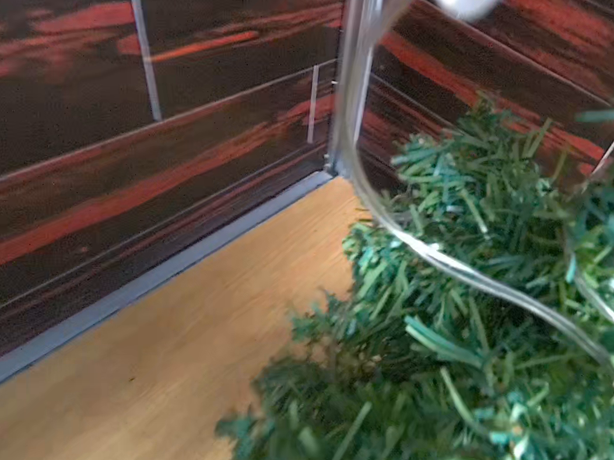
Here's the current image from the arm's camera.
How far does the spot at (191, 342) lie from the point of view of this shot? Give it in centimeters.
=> About 44.0 centimeters.
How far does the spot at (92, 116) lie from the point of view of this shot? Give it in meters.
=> About 0.375 meters.
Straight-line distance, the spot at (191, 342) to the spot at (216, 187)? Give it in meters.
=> About 0.175 meters.
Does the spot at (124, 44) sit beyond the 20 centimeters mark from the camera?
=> Yes.
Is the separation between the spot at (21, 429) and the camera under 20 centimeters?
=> No.
